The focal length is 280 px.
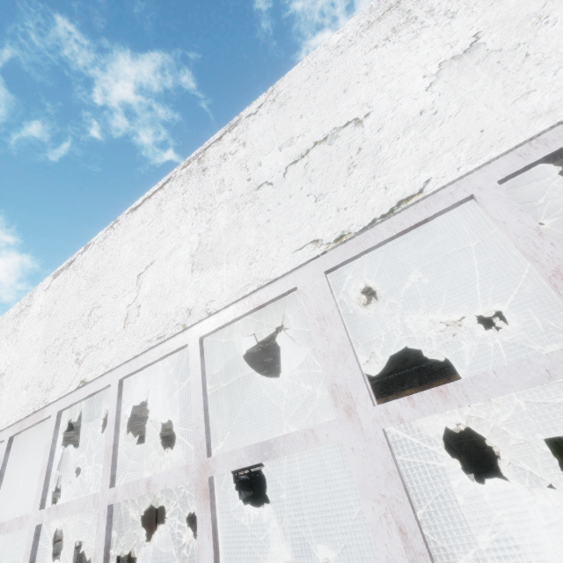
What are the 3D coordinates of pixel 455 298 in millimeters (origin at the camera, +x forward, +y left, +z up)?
(9172, -5661, -559)

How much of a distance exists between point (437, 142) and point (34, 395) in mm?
5909

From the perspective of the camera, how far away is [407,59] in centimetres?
263

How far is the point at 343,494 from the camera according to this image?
23.9 feet

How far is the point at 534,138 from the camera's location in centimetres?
183

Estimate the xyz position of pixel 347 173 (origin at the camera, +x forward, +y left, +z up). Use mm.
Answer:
(2518, -586, 964)

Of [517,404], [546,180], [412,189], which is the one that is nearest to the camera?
[412,189]

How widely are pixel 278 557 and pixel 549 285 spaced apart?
14.8 m

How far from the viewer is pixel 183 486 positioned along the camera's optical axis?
11219mm

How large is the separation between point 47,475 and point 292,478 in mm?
14577

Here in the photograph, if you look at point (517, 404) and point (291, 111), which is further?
point (517, 404)

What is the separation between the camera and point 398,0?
3.02 m

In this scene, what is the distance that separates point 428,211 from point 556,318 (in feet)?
62.6

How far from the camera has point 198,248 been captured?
10.9 feet

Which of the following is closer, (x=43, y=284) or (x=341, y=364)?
(x=341, y=364)

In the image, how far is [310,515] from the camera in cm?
754

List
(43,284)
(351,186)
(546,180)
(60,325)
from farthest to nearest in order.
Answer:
(43,284), (546,180), (60,325), (351,186)

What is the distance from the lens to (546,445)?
9031 millimetres

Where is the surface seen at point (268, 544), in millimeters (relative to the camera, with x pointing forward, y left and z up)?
(11477, 520, -10705)

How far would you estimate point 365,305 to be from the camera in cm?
803

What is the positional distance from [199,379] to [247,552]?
12054 millimetres

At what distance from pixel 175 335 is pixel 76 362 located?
1.96 meters

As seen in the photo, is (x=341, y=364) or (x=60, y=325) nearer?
(x=341, y=364)
